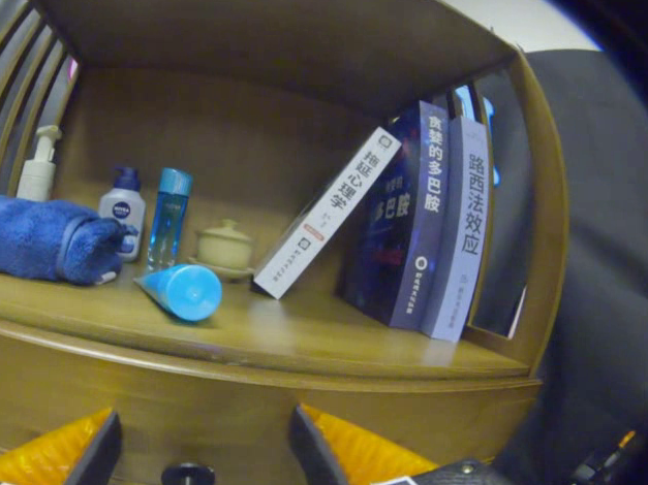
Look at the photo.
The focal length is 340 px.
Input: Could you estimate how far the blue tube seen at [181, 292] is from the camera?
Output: approximately 15 centimeters
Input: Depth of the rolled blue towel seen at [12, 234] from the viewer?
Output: approximately 14 centimeters
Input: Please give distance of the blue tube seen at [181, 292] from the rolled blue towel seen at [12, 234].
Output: approximately 13 centimeters
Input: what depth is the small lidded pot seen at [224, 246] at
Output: approximately 36 centimeters
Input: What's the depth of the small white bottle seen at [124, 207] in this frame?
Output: approximately 35 centimeters
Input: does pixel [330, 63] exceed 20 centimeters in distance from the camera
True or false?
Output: true
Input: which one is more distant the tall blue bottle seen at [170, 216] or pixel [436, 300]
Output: the tall blue bottle seen at [170, 216]
